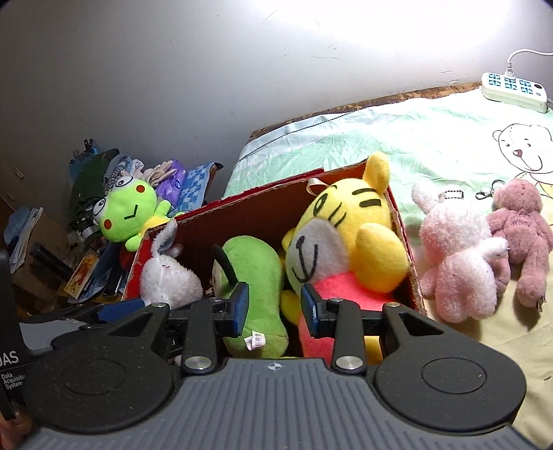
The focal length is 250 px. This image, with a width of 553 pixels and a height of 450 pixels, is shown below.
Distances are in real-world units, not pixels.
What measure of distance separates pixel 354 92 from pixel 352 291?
1.801 feet

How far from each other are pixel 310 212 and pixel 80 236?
786 mm

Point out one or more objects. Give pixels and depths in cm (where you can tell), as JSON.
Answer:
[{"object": "pink plush rabbit", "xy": [459, 259], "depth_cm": 19.7}, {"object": "mauve teddy bear", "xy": [522, 229]}]

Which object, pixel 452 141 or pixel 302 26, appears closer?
pixel 452 141

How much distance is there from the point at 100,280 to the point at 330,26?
840 mm

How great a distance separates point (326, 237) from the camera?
18.4cm

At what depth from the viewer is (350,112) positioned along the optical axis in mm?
502

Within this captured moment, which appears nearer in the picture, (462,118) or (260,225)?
(260,225)

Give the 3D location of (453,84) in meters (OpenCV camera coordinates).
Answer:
(0.438, -0.347, 0.455)

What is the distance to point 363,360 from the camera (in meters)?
0.058

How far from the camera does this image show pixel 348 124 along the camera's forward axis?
0.495 meters

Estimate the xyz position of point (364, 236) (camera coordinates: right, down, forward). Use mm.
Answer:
(56, 7, 157)

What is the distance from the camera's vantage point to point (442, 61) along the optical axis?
420mm

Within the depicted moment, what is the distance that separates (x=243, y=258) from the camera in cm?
23.8

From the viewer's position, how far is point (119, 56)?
1.669 ft

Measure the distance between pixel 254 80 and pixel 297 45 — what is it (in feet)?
0.458

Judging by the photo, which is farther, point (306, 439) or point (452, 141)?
point (452, 141)

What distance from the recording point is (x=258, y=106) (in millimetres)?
620
